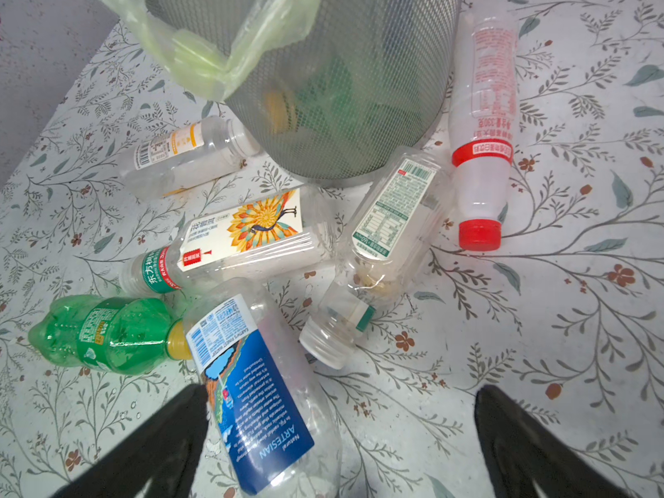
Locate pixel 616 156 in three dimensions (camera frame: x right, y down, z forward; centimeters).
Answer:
(23.8, -7.3, 22.1)

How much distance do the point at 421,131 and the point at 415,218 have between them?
105 millimetres

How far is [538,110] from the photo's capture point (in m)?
0.254

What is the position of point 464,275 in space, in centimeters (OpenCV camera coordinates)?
(10.9, 2.0, 22.5)

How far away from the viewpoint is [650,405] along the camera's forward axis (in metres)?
0.169

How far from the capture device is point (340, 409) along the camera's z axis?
22.0 cm

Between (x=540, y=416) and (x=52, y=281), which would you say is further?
(x=52, y=281)

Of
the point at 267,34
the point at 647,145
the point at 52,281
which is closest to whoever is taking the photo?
the point at 267,34

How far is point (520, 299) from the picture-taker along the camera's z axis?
208mm

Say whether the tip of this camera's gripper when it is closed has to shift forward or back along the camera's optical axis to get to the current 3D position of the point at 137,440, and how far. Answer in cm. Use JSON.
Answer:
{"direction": "back", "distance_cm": 2.5}

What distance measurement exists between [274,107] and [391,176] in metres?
0.095

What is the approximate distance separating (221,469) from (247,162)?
0.936 ft

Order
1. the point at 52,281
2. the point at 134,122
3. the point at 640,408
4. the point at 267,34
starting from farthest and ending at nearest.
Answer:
the point at 134,122, the point at 52,281, the point at 640,408, the point at 267,34

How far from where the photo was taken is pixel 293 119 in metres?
0.202

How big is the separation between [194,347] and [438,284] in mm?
189

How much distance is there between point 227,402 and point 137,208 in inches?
11.58

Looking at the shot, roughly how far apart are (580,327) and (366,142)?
8.03 inches

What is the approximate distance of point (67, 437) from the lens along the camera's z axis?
0.921 ft

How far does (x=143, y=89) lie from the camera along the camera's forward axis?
1.494 ft

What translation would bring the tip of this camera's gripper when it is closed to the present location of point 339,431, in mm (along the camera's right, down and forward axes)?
(3, 69, 99)

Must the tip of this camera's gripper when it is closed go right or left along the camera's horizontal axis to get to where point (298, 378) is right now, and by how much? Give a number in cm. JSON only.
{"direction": "left", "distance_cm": 2.5}

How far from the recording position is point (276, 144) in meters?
0.240

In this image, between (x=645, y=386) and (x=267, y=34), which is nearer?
(x=267, y=34)

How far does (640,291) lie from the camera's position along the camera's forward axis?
7.40 inches

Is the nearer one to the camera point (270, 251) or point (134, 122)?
point (270, 251)

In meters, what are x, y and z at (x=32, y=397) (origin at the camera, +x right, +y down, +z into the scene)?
(-0.313, 0.146, 0.309)

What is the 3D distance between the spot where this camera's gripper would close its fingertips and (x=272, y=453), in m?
0.096
